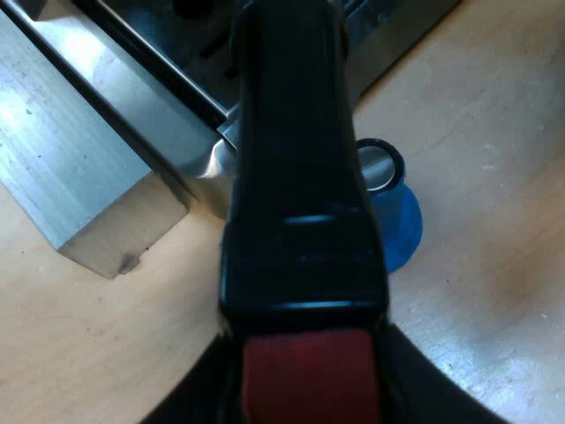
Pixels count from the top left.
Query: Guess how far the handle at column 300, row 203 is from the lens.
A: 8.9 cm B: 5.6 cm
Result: A
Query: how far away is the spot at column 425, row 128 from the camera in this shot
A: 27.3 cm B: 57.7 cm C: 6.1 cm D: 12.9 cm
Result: A
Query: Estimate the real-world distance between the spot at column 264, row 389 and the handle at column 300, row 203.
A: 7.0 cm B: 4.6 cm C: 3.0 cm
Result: C
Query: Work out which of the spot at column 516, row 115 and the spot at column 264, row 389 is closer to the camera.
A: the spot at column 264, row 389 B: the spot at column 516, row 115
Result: A
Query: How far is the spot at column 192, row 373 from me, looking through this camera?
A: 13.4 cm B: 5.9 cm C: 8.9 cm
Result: C
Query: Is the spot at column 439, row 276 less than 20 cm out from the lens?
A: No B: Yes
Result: A
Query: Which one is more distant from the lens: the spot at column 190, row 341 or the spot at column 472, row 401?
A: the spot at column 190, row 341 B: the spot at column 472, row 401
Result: A
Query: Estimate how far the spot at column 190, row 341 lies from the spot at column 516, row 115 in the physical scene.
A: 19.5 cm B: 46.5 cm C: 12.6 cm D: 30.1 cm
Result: A
